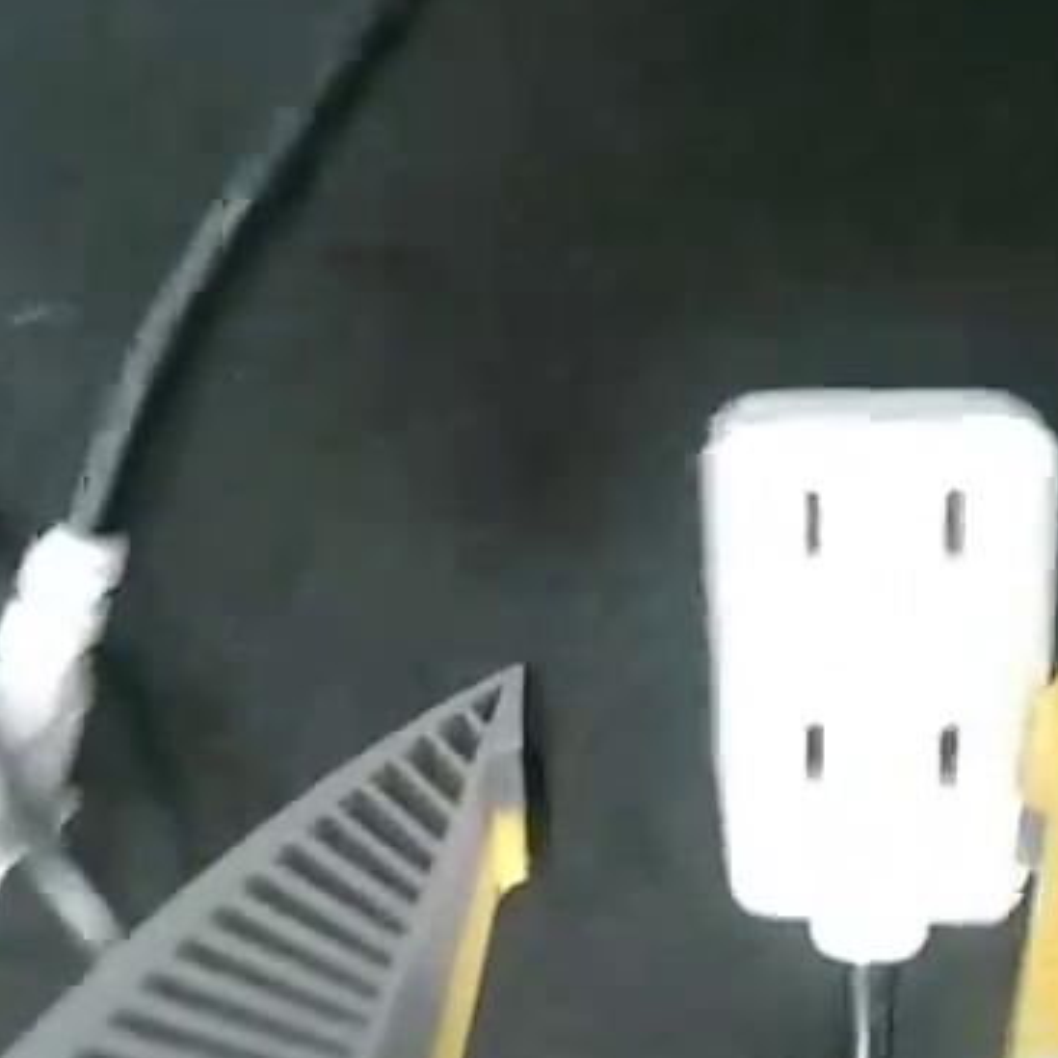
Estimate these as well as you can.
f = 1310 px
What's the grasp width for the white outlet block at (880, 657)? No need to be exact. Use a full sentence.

The physical width of the white outlet block at (880, 657) comes out to 29 mm.

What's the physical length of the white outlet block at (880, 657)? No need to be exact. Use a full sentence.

The physical length of the white outlet block at (880, 657) comes to roughly 55 mm.

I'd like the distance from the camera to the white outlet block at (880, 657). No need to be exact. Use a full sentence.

From the lens, the white outlet block at (880, 657) is about 118 mm away.

